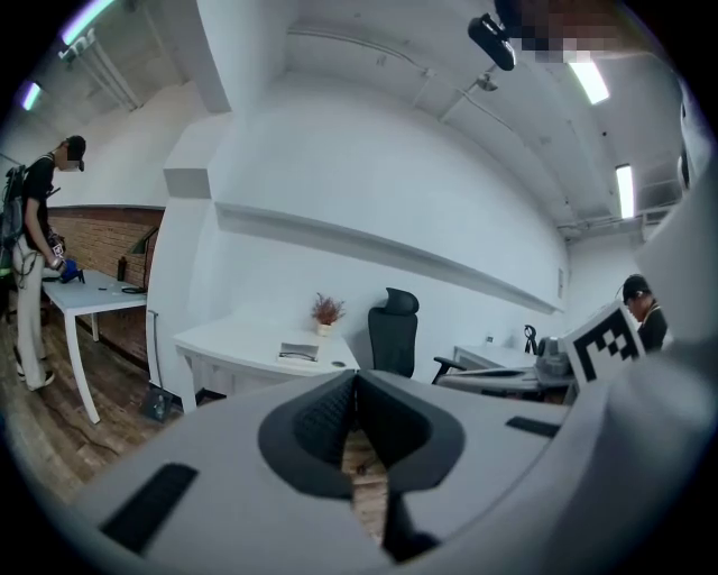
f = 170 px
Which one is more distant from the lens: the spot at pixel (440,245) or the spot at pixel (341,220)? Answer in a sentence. Of the spot at pixel (440,245) and the spot at pixel (341,220), the more remote from the camera is the spot at pixel (440,245).
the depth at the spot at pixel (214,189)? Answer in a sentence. The camera sees the spot at pixel (214,189) at a depth of 775 mm.
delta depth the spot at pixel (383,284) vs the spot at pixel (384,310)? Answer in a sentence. The depth of the spot at pixel (383,284) exceeds that of the spot at pixel (384,310) by 193 mm.
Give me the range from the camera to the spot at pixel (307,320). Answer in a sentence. The camera sees the spot at pixel (307,320) at a depth of 1135 mm.
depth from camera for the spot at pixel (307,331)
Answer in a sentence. Judging by eye, the spot at pixel (307,331) is 1067 mm from the camera.
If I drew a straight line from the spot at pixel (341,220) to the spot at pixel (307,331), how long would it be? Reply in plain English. Straight-line distance, the spot at pixel (341,220) to the spot at pixel (307,331): 754 mm.
